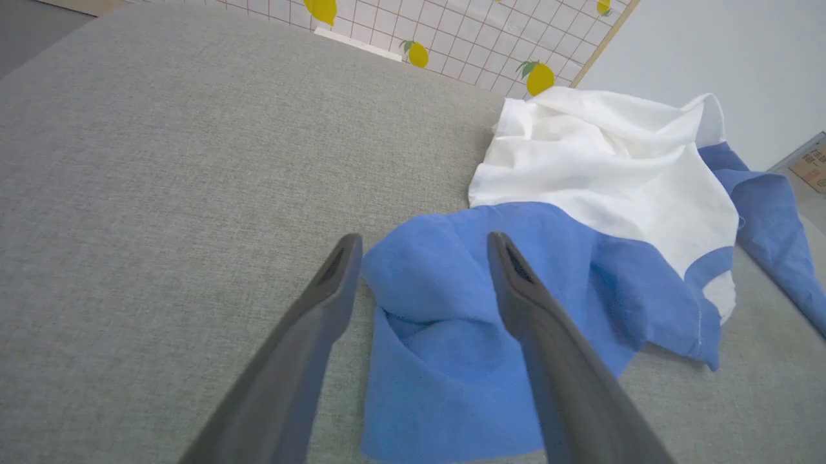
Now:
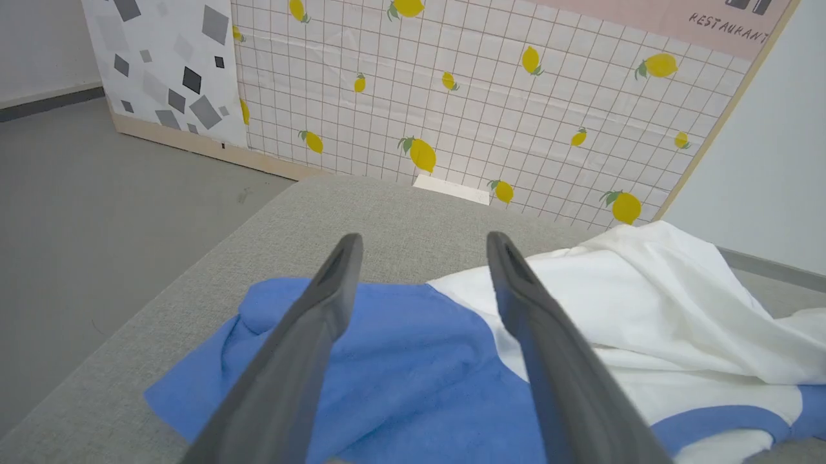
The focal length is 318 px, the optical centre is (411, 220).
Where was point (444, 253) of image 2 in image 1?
[304, 105]
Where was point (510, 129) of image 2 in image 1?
out of view
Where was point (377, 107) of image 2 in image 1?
out of view
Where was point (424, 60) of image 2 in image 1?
out of view
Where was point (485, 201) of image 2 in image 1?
[396, 66]
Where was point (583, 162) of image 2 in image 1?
[504, 23]
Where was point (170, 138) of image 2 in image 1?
out of view
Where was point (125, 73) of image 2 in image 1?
out of view
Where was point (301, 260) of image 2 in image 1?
[84, 109]
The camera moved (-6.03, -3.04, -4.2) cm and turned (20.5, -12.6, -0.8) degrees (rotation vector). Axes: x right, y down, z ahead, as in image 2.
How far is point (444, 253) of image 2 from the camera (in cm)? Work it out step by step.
Same point in image 1: (304, 105)
Lens distortion: small
Without the rotation = (304, 105) rotated by (-20.5, 12.6, 0.8) degrees = (383, 225)
Parallax in x = 383 - 444 = -61 px
Pixels from centre = 383 - 411 = -28 px
Depth = (focal length · move right - pixels from centre · move ahead) / parallax = (318 · (-6.03) - (-28) · (-4.2)) / (-61) = (-1917.54 - 117.6) / (-61) = -2035.14 / (-61) = 33.4 cm
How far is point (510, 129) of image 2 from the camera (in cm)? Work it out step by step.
Same point in image 1: out of view, so can't triangulate
Estimated depth ≈ 84.3 cm
